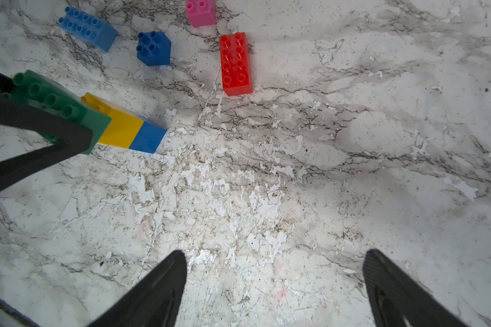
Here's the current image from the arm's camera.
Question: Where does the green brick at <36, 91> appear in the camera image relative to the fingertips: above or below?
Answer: In the camera image, the green brick at <36, 91> is above the fingertips.

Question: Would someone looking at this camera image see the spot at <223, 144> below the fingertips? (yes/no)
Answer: No.

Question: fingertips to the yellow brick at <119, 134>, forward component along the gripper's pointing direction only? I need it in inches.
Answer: It's 4.5 inches.

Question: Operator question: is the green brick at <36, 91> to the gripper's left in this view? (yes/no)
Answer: Yes

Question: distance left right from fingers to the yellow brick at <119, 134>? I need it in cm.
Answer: I'd say 14.6 centimetres left.

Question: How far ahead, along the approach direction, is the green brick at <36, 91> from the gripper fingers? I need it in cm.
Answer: The green brick at <36, 91>: 7.1 centimetres.

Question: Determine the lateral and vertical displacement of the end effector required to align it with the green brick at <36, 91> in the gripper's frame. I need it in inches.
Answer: It's 6.2 inches left and 2.4 inches up in the gripper's frame.

